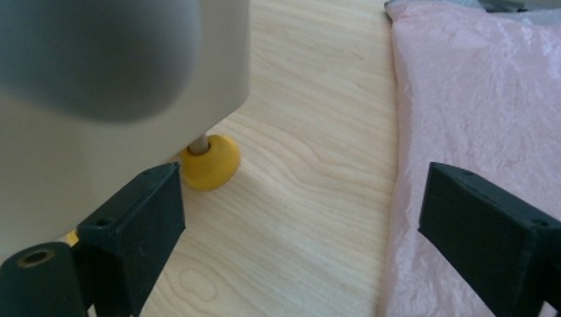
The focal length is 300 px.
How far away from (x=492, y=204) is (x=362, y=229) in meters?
0.121

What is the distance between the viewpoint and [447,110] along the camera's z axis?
25.0 cm

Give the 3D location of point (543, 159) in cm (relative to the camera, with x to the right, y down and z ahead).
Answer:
(20.2, 0.1, 22.8)

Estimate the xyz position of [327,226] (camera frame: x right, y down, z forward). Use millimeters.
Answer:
(30, 43, 189)

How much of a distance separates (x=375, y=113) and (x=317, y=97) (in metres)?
0.054

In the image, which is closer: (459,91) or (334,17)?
(459,91)

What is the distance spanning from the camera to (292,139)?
242 millimetres

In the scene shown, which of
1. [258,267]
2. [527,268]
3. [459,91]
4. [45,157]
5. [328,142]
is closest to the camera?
[527,268]

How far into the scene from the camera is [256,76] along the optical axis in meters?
0.304

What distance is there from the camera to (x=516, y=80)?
0.279 meters

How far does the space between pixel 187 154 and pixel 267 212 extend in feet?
0.223

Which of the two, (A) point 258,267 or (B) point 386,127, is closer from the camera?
(A) point 258,267

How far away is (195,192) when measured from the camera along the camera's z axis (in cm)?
20.5

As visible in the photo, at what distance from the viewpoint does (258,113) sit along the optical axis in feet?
0.865

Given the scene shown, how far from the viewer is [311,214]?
0.639ft

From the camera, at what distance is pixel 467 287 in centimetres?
16.4

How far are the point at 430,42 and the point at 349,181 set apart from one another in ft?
0.643

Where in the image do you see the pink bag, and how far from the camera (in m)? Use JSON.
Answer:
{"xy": [481, 109], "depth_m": 0.253}
